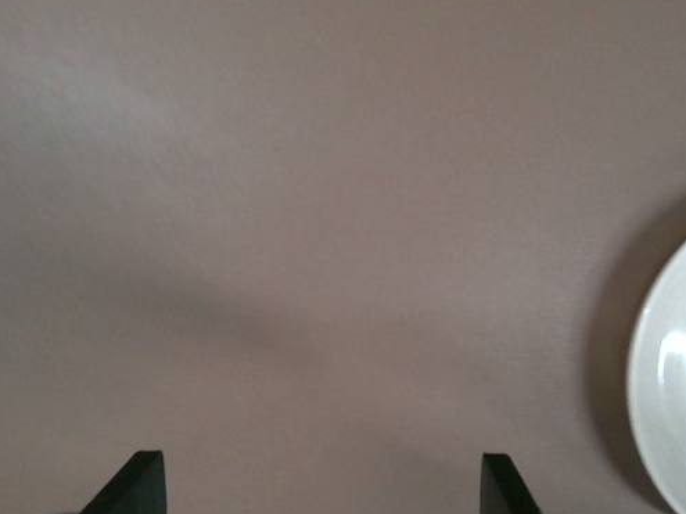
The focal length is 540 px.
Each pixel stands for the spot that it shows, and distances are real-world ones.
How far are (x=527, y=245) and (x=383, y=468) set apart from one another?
0.141 meters

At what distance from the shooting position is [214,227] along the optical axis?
0.920 feet

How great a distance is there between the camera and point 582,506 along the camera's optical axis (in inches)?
11.15

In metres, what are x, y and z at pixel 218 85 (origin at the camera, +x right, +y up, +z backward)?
(-0.063, 0.087, -0.279)

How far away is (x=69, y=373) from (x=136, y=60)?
166 millimetres

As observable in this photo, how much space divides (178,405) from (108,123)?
15.0cm

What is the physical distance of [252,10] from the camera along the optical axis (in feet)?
0.911

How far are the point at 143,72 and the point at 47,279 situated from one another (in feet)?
0.386

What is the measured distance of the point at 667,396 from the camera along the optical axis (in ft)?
0.887

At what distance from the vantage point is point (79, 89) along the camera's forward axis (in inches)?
11.00

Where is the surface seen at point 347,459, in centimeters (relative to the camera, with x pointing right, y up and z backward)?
(0.2, -10.9, -28.3)

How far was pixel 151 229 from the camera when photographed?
0.281 metres

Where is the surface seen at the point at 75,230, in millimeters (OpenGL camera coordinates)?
(-138, 13, -281)

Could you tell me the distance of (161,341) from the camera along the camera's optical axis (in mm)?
282

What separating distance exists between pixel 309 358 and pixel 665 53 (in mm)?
243

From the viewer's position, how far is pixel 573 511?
0.930 ft

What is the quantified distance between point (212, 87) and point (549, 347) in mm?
221

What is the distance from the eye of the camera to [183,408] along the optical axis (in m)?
0.283
